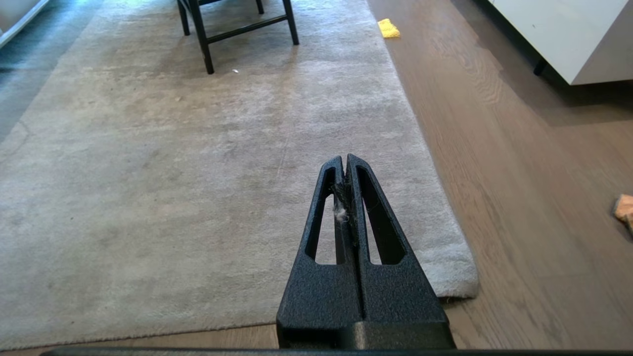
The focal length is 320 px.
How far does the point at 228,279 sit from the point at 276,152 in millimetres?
422

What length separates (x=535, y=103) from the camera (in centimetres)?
112.2

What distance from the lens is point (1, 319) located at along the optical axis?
0.74 meters

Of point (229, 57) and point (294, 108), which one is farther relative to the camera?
point (229, 57)

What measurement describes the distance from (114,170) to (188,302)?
0.53 meters

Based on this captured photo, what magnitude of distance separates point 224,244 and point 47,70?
124.4 centimetres

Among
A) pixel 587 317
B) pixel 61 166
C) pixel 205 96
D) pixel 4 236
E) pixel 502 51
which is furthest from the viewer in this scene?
pixel 502 51

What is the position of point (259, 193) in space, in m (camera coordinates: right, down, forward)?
(-0.165, 0.022, 0.922)

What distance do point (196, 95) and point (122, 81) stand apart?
349 mm

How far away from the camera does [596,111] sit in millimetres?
1082

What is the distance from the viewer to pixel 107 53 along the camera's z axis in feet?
4.66

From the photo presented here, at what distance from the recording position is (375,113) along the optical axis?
3.637 ft

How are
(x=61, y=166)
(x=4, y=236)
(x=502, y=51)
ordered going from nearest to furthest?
(x=4, y=236) < (x=61, y=166) < (x=502, y=51)

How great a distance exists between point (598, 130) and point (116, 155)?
1577 millimetres

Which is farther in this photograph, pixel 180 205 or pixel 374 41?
pixel 374 41

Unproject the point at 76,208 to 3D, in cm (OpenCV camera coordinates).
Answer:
(-70.4, 6.6, 92.5)

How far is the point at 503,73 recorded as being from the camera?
1.23 metres

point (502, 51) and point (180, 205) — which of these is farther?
point (502, 51)

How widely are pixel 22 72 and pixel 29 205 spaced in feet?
2.59

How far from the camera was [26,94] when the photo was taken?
1258 millimetres

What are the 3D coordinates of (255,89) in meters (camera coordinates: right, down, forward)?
(-0.234, -0.367, 1.215)

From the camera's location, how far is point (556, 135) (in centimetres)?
102.1

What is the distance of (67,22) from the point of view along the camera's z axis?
1.61m
